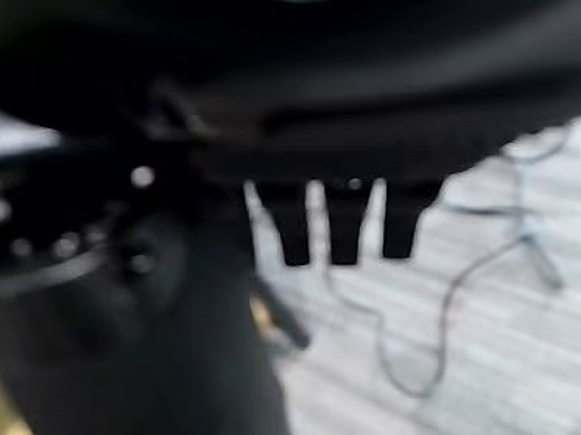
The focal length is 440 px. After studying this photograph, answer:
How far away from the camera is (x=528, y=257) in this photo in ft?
1.955

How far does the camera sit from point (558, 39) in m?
0.048

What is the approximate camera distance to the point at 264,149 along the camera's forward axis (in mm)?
66

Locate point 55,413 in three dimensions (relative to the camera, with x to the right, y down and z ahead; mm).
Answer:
(-37, 31, 71)

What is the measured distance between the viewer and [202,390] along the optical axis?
74 mm

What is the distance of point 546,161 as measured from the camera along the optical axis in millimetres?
674

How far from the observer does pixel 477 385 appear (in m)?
0.525

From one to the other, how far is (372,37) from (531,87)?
0.065 ft

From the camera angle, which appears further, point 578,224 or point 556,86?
point 578,224

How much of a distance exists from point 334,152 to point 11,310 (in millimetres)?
50

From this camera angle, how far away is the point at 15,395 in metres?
0.073

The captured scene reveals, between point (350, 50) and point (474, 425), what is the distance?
56.9 cm

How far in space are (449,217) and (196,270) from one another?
26.42 inches

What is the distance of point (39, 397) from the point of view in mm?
70

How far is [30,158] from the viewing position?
7.2cm

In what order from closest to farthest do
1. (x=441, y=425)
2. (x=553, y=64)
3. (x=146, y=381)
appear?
(x=553, y=64), (x=146, y=381), (x=441, y=425)

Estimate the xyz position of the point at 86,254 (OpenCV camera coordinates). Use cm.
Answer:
(-2.8, 0.5, 6.5)

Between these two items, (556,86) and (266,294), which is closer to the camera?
(556,86)

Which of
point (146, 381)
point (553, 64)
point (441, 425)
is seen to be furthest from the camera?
point (441, 425)

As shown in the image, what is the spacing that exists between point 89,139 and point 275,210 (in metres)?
0.041

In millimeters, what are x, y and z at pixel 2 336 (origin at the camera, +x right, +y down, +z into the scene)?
(-41, 17, 68)

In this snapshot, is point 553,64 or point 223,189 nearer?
point 553,64
